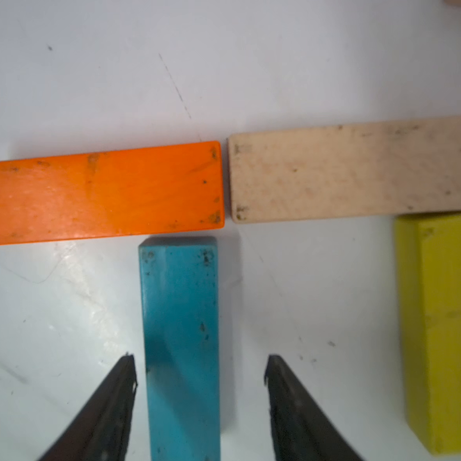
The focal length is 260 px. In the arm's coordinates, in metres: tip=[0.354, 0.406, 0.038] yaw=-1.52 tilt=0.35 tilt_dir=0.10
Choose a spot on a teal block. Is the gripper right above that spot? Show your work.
Teal block: pixel (181, 324)
Spot straight below the gripper: (200, 368)
Gap right in the picture ~ -0.006 m
Gap up in the picture ~ 0.016 m
Picture right, in the arm's axes = (cos(yaw), sin(yaw)) = (cos(-1.52), sin(-1.52)) = (0.051, -0.999)
Picture up, in the arm's axes = (-sin(yaw), cos(yaw)) = (0.999, 0.051)
Move = gap right * picture right + gap up * picture up = -0.006 * (0.051, -0.999) + 0.016 * (0.999, 0.051) = (0.016, 0.007) m
Goal = tip + move = (0.354, 0.406) + (0.016, 0.007) = (0.370, 0.413) m
Distance to move = sqrt(0.016**2 + 0.007**2) = 0.017 m
Lined up (within 0.02 m)? 0.017 < 0.02, so yes
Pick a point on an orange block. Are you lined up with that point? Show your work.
Orange block: pixel (102, 193)
Spot straight below the gripper: (200, 368)
Gap right in the picture ~ -0.033 m
Gap up in the picture ~ 0.061 m
Picture right, in the arm's axes = (cos(yaw), sin(yaw)) = (cos(-1.52), sin(-1.52)) = (0.051, -0.999)
Picture up, in the arm's axes = (-sin(yaw), cos(yaw)) = (0.999, 0.051)
Move = gap right * picture right + gap up * picture up = -0.033 * (0.051, -0.999) + 0.061 * (0.999, 0.051) = (0.059, 0.036) m
Goal = tip + move = (0.354, 0.406) + (0.059, 0.036) = (0.413, 0.442) m
Distance to move = sqrt(0.059**2 + 0.036**2) = 0.069 m
Lined up (within 0.02 m)? 0.069 >= 0.02, so no
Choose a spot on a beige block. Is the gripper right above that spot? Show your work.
Beige block: pixel (363, 167)
Spot straight below the gripper: (200, 368)
Gap right in the picture ~ 0.053 m
Gap up in the picture ~ 0.069 m
Picture right, in the arm's axes = (cos(yaw), sin(yaw)) = (cos(-1.52), sin(-1.52)) = (0.051, -0.999)
Picture up, in the arm's axes = (-sin(yaw), cos(yaw)) = (0.999, 0.051)
Move = gap right * picture right + gap up * picture up = 0.053 * (0.051, -0.999) + 0.069 * (0.999, 0.051) = (0.072, -0.049) m
Goal = tip + move = (0.354, 0.406) + (0.072, -0.049) = (0.426, 0.357) m
Distance to move = sqrt(0.072**2 + (-0.049)**2) = 0.087 m
Lined up (within 0.02 m)? 0.087 >= 0.02, so no
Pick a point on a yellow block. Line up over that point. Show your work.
Yellow block: pixel (456, 324)
Spot straight below the gripper: (200, 368)
Gap right in the picture ~ 0.093 m
Gap up in the picture ~ 0.017 m
Picture right, in the arm's axes = (cos(yaw), sin(yaw)) = (cos(-1.52), sin(-1.52)) = (0.051, -0.999)
Picture up, in the arm's axes = (-sin(yaw), cos(yaw)) = (0.999, 0.051)
Move = gap right * picture right + gap up * picture up = 0.093 * (0.051, -0.999) + 0.017 * (0.999, 0.051) = (0.022, -0.092) m
Goal = tip + move = (0.354, 0.406) + (0.022, -0.092) = (0.376, 0.314) m
Distance to move = sqrt(0.022**2 + (-0.092)**2) = 0.095 m
Lined up before the move (within 0.02 m)? 0.095 >= 0.02, so no
